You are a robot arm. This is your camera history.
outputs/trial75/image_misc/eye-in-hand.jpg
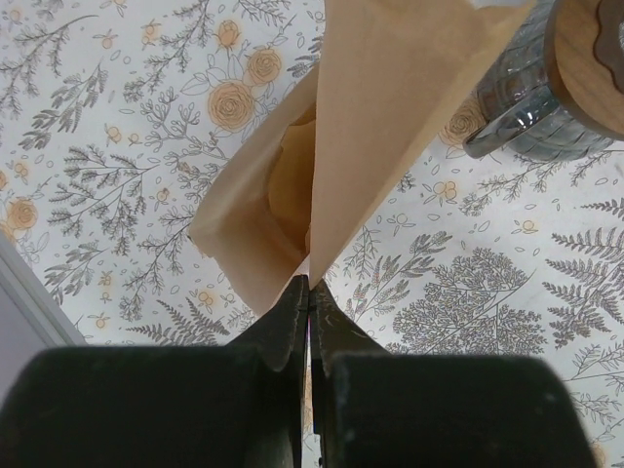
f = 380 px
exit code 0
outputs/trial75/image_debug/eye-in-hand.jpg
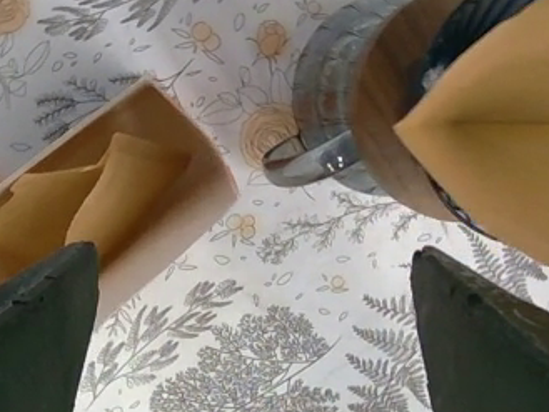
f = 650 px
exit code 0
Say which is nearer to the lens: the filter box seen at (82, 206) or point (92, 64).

the filter box seen at (82, 206)

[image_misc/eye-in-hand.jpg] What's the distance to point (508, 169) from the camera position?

285 mm

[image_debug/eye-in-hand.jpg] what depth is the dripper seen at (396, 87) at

258 mm

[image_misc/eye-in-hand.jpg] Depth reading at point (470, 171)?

289 mm

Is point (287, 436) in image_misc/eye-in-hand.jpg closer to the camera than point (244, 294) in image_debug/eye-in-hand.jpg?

yes

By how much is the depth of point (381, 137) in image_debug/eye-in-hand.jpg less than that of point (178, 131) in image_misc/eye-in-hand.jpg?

53 mm

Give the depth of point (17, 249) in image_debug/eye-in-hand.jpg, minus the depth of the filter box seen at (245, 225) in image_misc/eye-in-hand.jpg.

86 mm

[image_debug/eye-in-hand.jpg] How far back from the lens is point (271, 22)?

355 mm

